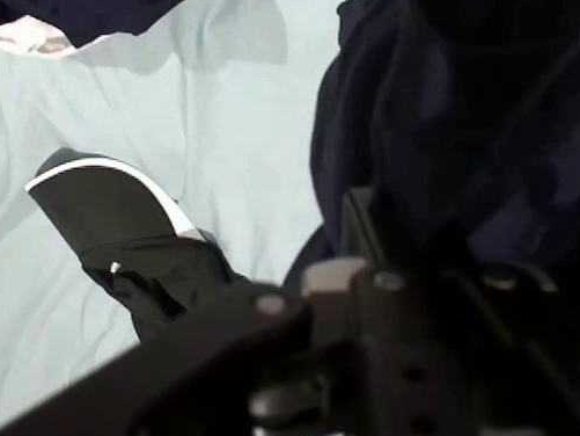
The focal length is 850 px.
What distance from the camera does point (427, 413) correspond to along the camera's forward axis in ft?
0.307

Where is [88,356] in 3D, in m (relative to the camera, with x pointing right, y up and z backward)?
(-0.217, -0.148, -0.911)

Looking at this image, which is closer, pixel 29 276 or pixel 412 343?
pixel 412 343

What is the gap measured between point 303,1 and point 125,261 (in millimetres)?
292

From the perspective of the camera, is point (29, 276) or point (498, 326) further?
point (29, 276)

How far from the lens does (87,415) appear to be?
98mm

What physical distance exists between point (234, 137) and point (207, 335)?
1.678 feet

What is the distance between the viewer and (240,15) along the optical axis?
1.804 ft

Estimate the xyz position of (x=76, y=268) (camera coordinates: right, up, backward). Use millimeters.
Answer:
(-208, -49, -822)

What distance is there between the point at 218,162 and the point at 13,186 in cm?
23.8

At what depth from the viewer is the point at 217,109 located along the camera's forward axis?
60.8 cm

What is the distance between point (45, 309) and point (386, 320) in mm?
825

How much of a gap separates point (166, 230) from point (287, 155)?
0.483ft

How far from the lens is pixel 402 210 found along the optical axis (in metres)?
0.160

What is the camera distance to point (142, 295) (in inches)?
29.18

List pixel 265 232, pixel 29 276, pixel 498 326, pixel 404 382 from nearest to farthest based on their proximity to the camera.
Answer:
pixel 404 382 → pixel 498 326 → pixel 265 232 → pixel 29 276

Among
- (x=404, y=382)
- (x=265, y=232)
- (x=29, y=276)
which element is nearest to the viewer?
(x=404, y=382)

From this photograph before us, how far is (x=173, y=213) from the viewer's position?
0.698 m

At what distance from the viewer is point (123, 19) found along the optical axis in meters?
0.473

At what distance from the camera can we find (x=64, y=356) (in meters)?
0.934

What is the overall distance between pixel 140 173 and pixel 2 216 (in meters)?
0.208

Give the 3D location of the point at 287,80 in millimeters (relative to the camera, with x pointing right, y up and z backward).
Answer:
(-2, 92, -566)
